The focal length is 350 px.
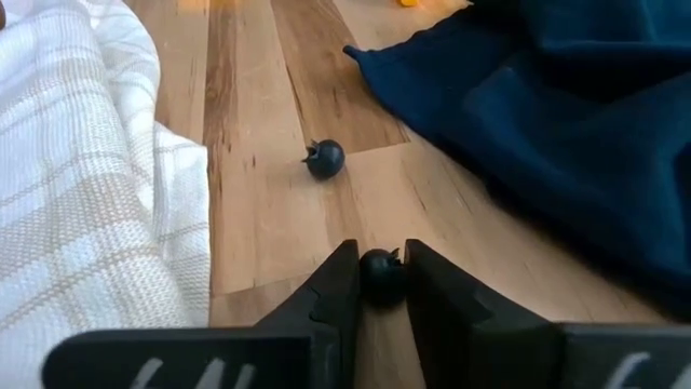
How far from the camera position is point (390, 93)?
0.167 m

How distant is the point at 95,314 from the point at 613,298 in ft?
0.453

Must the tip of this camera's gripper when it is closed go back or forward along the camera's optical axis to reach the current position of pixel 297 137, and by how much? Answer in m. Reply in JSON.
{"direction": "forward", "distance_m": 0.045}

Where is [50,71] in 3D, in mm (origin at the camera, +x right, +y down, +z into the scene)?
(-116, -48, 133)

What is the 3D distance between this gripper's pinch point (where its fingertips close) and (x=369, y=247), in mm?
9

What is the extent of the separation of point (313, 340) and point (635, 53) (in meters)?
0.146

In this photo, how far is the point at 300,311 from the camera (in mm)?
63

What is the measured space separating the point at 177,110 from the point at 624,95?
0.622 feet

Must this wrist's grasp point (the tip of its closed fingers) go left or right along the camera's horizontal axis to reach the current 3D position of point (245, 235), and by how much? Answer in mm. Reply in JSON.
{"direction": "left", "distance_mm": 47}

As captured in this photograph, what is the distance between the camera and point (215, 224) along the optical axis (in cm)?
12.5

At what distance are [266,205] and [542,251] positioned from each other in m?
0.097

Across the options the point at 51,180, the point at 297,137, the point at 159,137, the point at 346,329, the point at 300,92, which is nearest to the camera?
the point at 346,329

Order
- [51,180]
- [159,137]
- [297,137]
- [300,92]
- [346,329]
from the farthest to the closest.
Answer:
[300,92] → [297,137] → [159,137] → [51,180] → [346,329]

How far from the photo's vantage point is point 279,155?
147mm

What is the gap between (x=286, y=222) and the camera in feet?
0.411

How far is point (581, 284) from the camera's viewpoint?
0.346 ft

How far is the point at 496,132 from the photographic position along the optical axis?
12.3cm

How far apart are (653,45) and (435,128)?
0.076m

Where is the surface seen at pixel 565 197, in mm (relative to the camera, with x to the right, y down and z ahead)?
(63, 0, 101)

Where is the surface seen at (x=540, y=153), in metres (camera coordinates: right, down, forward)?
(0.061, -0.014, 0.112)

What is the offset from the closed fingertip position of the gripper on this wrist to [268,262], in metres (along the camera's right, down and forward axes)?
(-0.038, 0.003, 0.005)

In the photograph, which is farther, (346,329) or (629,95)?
(629,95)

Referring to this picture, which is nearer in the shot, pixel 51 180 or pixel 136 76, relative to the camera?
pixel 51 180

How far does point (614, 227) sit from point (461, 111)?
0.066m

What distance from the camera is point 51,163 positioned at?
4.07 inches

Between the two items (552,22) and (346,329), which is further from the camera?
(552,22)

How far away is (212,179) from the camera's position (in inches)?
5.46
